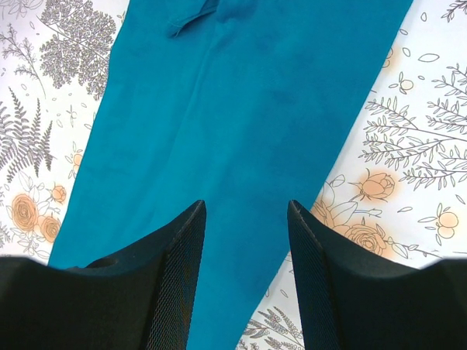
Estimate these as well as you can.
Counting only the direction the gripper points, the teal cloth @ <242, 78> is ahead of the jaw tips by 10.5 centimetres.
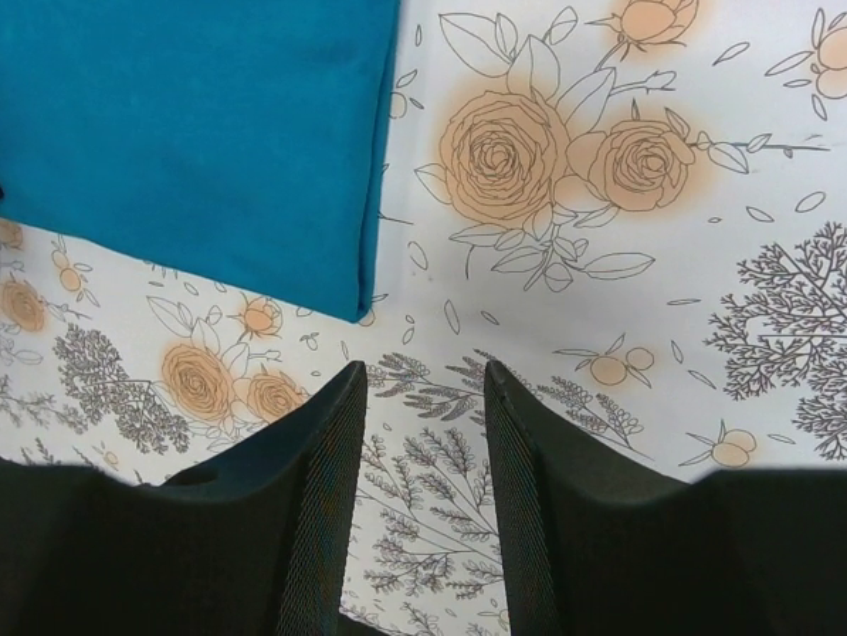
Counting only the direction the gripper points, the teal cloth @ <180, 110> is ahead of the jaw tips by 9.1 centimetres.
